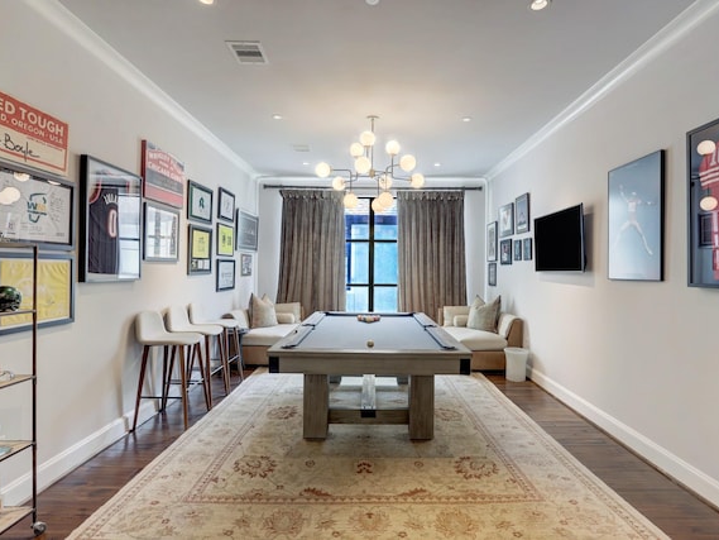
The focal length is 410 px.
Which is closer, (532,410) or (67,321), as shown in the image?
(67,321)

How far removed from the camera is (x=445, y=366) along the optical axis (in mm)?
2614

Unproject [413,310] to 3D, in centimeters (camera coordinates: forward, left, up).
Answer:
(674, -91, -67)

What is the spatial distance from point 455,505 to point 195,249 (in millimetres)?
3662

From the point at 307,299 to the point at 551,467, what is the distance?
4759 millimetres

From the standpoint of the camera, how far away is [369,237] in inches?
283

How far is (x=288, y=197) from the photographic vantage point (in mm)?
6935

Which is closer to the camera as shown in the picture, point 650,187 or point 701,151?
point 701,151

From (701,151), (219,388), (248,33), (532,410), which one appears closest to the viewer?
(701,151)

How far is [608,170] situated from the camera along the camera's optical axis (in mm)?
3322

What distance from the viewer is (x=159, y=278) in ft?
12.6

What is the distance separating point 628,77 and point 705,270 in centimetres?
165

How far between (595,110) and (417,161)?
2.55 meters

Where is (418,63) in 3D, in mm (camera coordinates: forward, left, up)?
(3029, -448, 1541)

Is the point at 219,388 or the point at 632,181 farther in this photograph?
the point at 219,388

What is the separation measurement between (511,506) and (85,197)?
3281 mm

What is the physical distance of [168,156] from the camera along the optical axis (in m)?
3.96

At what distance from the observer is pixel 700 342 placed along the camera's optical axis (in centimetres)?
234

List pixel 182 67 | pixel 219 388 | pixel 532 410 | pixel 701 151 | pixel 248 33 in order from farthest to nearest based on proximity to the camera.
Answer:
pixel 219 388
pixel 532 410
pixel 182 67
pixel 248 33
pixel 701 151

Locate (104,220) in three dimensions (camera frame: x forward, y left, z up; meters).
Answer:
(3.01, 1.84, 0.36)

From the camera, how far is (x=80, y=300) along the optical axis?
9.17 feet

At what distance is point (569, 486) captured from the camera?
241 centimetres

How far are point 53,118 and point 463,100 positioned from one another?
10.1ft
